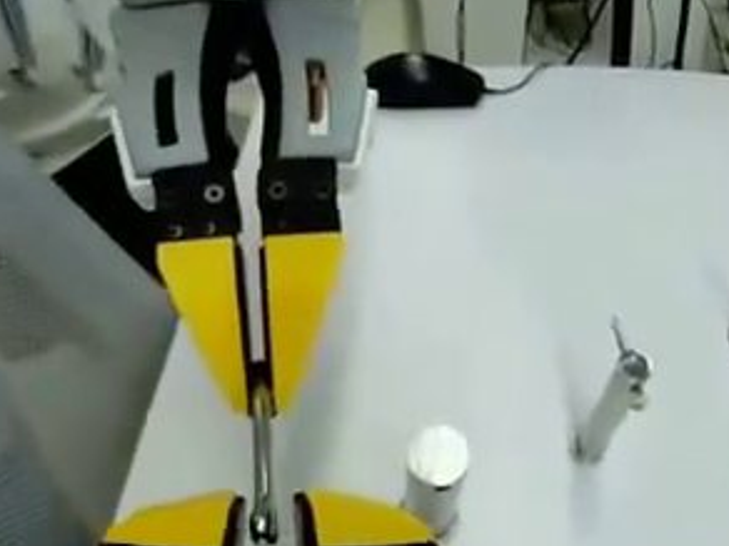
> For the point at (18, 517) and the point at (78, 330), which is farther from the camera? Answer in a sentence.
The more distant is the point at (78, 330).
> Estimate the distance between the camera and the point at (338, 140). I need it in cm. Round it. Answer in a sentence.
I'd estimate 14 centimeters.
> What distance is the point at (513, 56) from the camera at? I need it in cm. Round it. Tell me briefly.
Close to 192 centimeters.
